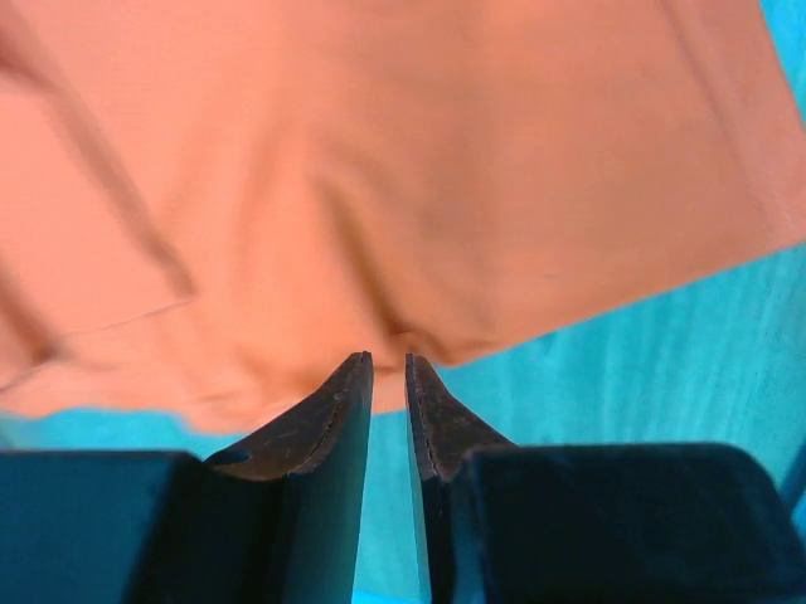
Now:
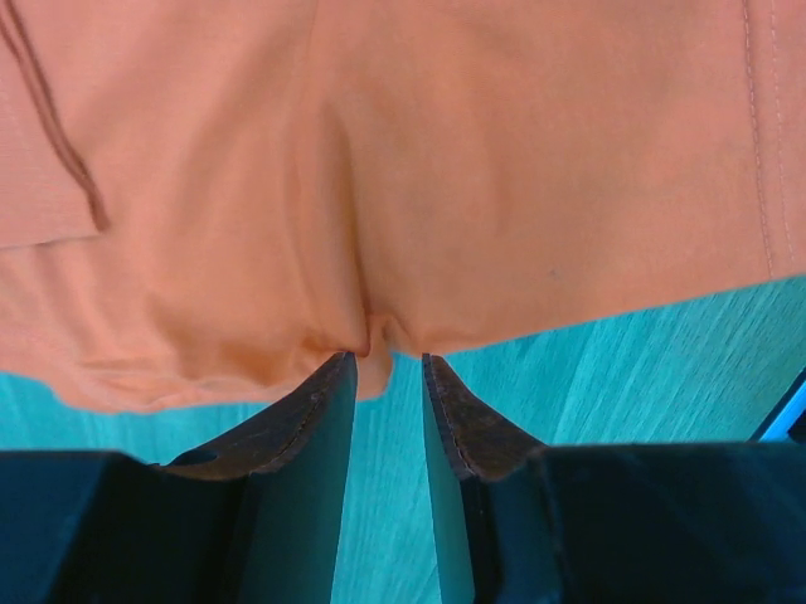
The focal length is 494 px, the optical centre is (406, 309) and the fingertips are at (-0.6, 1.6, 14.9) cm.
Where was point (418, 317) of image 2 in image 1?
[442, 331]
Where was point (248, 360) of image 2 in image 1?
[312, 383]
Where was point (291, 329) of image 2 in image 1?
[339, 354]
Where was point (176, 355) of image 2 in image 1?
[261, 384]
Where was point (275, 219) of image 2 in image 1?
[308, 270]
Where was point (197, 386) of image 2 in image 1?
[278, 411]
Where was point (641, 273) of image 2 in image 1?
[638, 263]
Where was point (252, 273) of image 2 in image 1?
[301, 315]
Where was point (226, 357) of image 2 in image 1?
[296, 382]
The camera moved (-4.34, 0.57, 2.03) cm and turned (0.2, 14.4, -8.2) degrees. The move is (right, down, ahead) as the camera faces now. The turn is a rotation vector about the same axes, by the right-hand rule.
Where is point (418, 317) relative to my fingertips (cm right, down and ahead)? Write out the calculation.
Match in image 1: (442, 331)
Lens distortion: small
With the camera's turn undone = (442, 331) rotated by (-0.2, -14.4, 8.2) degrees = (314, 329)
Shift in x = 314 - 418 = -104 px
Pixels from centre = 314 - 406 = -92 px
Depth = (focal length * move right - pixels from centre * move ahead) / shift = (494 * (-4.34) - (-92) * 2.03) / (-104) = (-2143.96 - (-186.76)) / (-104) = -1957.2 / (-104) = 18.8 cm
Right of the camera = (x - centre x) * depth / focal length = (418 - 406) * 18.8 / 494 = 0.5 cm
Down from the camera = (y - centre y) * depth / focal length = (317 - 309) * 18.8 / 494 = 0.3 cm
From the fingertips = (right, down, depth) - fingertips = (0.5, 0.3, 18.8) - (-0.6, 1.6, 14.9) = (1.1, -1.3, 3.9) cm
Between the fingers? no
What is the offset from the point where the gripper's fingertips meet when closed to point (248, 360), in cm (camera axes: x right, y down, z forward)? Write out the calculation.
Match in image 1: (312, 383)
Lens distortion: small
With the camera's turn undone = (312, 383) rotated by (-0.2, -14.4, 8.2) degrees = (163, 367)
Shift in x = 163 - 248 = -85 px
Pixels from centre = 163 - 406 = -243 px
Depth = (focal length * move right - pixels from centre * move ahead) / shift = (494 * (-4.34) - (-243) * 2.03) / (-85) = (-2143.96 - (-493.29)) / (-85) = -1650.67 / (-85) = 19.4 cm
Right of the camera = (x - centre x) * depth / focal length = (248 - 406) * 19.4 / 494 = -6.2 cm
Down from the camera = (y - centre y) * depth / focal length = (360 - 309) * 19.4 / 494 = 2.0 cm
From the fingertips = (right, down, depth) - fingertips = (-6.2, 2.0, 19.4) - (-0.6, 1.6, 14.9) = (-5.6, 0.4, 4.5) cm
Between the fingers? no
